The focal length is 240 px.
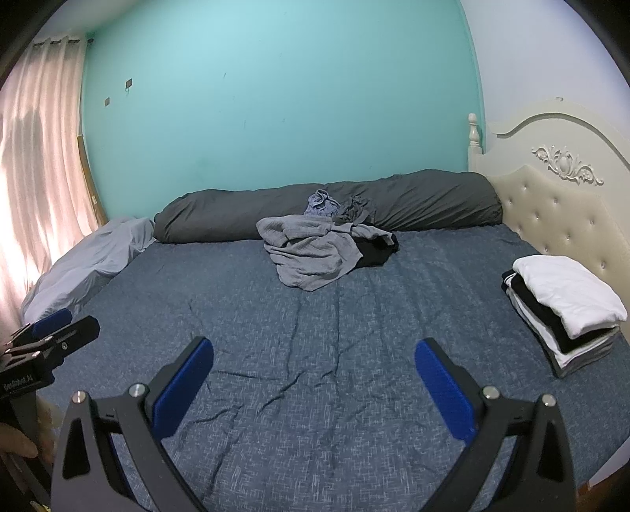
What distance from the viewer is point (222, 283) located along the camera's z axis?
0.802 meters

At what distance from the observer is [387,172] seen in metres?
1.176

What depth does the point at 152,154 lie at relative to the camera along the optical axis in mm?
1177

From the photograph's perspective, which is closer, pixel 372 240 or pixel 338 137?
pixel 372 240

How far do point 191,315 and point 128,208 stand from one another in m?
1.369

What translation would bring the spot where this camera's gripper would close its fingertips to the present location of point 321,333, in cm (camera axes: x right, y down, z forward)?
(1.6, 11.9, 43.9)

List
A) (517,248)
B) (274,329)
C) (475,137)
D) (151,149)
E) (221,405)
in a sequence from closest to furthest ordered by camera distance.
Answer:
(221,405), (274,329), (517,248), (475,137), (151,149)

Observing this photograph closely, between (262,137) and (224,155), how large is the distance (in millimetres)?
248

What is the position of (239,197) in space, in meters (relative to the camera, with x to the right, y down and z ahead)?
(-0.378, -0.362, 1.144)

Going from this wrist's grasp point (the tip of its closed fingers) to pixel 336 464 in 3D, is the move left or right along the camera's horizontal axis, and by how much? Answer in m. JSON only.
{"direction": "right", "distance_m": 0.036}

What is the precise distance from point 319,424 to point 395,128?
1294mm

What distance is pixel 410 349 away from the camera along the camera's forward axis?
486 millimetres

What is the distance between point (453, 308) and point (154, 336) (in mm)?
846

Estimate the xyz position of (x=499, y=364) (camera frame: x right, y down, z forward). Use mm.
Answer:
(402, 207, 378)

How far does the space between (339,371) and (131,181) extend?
5.792 ft

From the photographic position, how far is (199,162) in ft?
3.994

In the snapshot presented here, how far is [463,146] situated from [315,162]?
2.802 ft

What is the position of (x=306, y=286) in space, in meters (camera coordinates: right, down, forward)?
(-0.023, 0.052, 0.745)

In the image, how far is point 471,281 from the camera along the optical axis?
2.108ft

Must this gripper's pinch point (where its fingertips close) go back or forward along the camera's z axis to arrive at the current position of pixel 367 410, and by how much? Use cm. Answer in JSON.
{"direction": "forward", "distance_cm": 25.3}

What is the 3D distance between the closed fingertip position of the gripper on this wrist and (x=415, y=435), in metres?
0.354

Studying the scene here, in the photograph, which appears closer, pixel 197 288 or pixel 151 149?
pixel 197 288

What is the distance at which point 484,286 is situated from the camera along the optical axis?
0.609m

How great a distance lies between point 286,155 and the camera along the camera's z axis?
1.186 meters

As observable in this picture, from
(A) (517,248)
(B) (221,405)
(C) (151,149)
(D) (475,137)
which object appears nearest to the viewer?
(B) (221,405)

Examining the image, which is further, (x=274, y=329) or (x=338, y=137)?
(x=338, y=137)

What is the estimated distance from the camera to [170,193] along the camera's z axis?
51.83 inches
